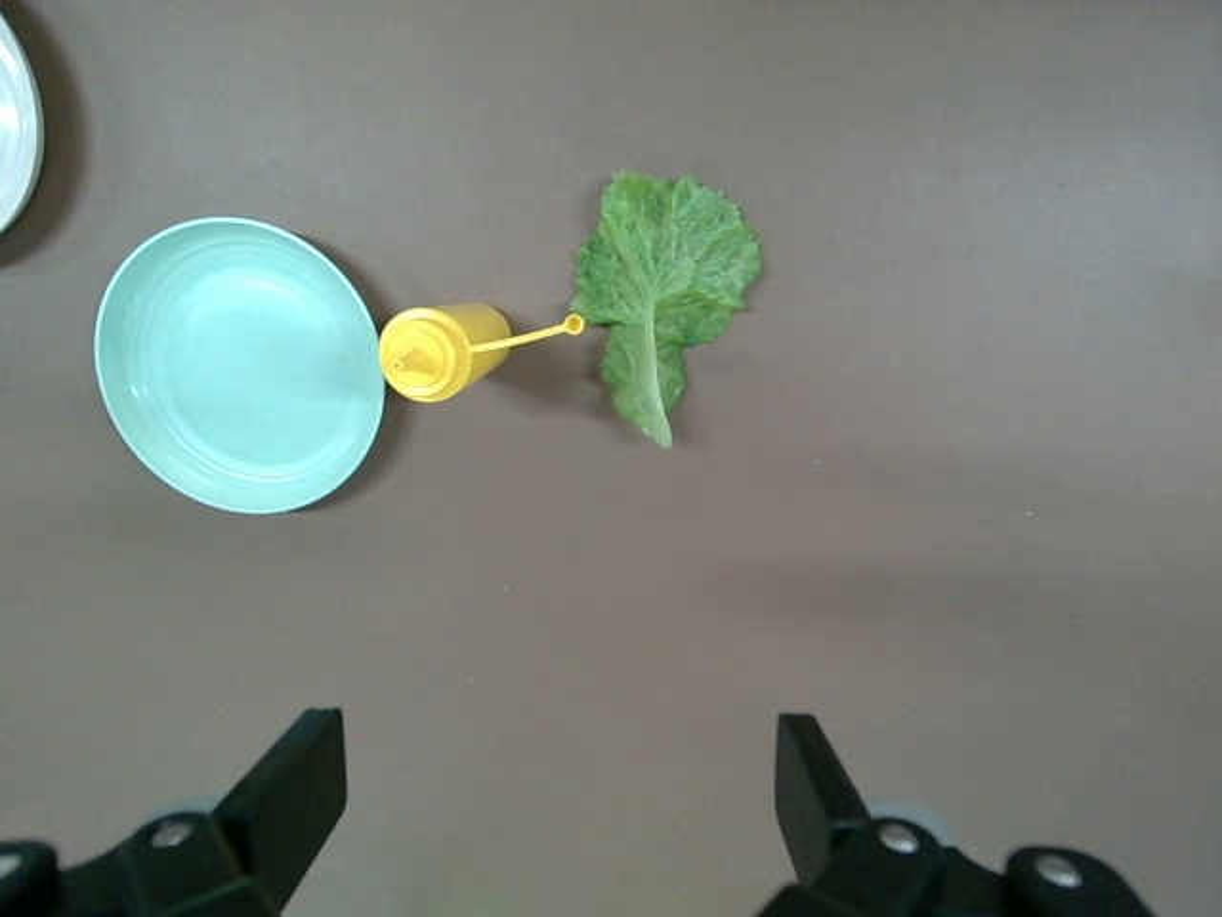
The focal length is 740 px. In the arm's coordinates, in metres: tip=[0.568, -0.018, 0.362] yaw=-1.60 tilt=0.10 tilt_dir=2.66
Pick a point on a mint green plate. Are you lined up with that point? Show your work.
Mint green plate: pixel (235, 342)
Where the gripper would land: (618, 439)
Offset right in the picture ≈ -0.264 m
Offset up in the picture ≈ 0.071 m
Picture right, in the arm's axes = (cos(yaw), sin(yaw)) = (cos(-1.60), sin(-1.60)) = (-0.029, -1.000)
Picture up, in the arm's axes = (-sin(yaw), cos(yaw)) = (1.000, -0.029)
Move = offset right × picture right + offset up × picture up = -0.264 × (-0.029, -1.000) + 0.071 × (1.000, -0.029) = (0.079, 0.262) m
Goal = tip + move = (0.568, -0.018) + (0.079, 0.262) = (0.647, 0.244) m
Distance to move = √(0.079² + 0.262²) = 0.274 m
Lined up (within 0.02 m)? 0.274 ≥ 0.02, so no
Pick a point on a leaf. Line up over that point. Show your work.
Leaf: pixel (669, 266)
Where the gripper would land: (618, 439)
Offset right in the picture ≈ 0.035 m
Offset up in the picture ≈ 0.116 m
Picture right, in the arm's axes = (cos(yaw), sin(yaw)) = (cos(-1.60), sin(-1.60)) = (-0.029, -1.000)
Picture up, in the arm's axes = (-sin(yaw), cos(yaw)) = (1.000, -0.029)
Move = offset right × picture right + offset up × picture up = 0.035 × (-0.029, -1.000) + 0.116 × (1.000, -0.029) = (0.115, -0.038) m
Goal = tip + move = (0.568, -0.018) + (0.115, -0.038) = (0.683, -0.056) m
Distance to move = √(0.115² + (-0.038)²) = 0.121 m
Lined up to begin with (within 0.02 m)? 0.121 ≥ 0.02, so no
